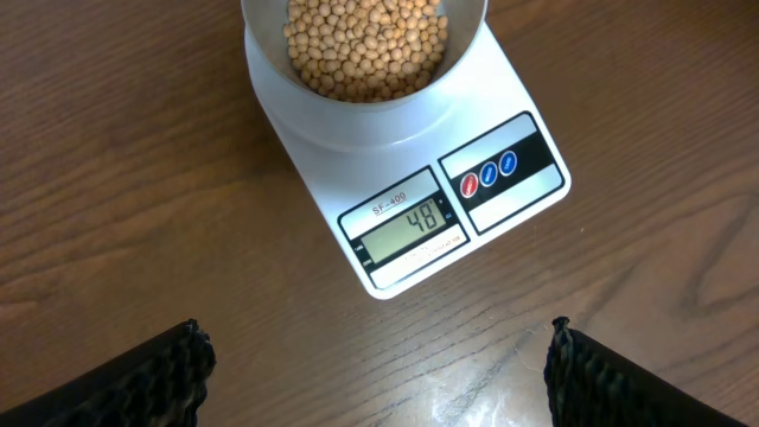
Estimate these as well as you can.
<question>What's the along-axis gap between the gripper tips and the scale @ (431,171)? (in inches)</question>
<answer>6 inches from the fingertips.</answer>
<question>Does the scale appear on the right-hand side relative to the gripper?</question>
<answer>Yes.</answer>
